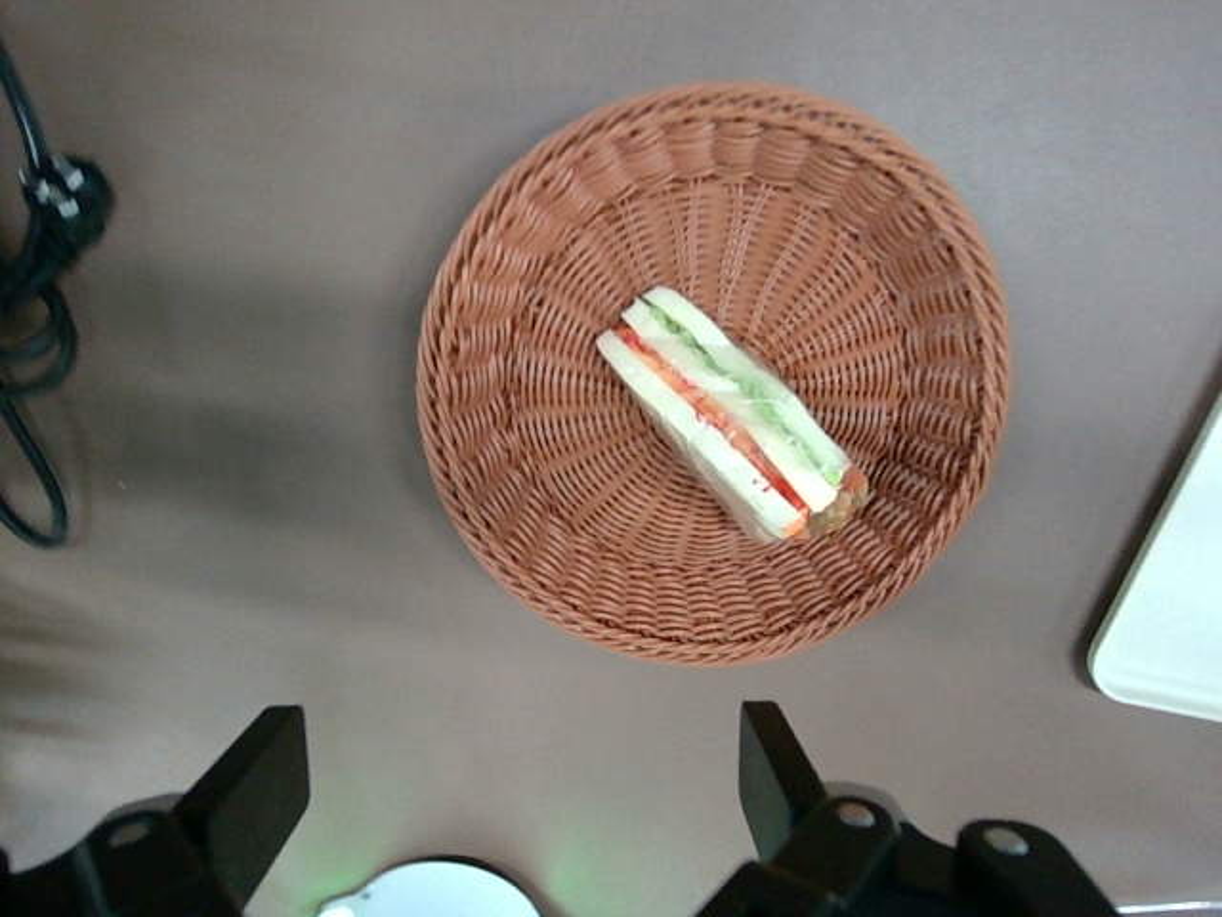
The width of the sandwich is 2.2in.
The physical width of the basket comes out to 11.4in.
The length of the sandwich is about 5.9in.
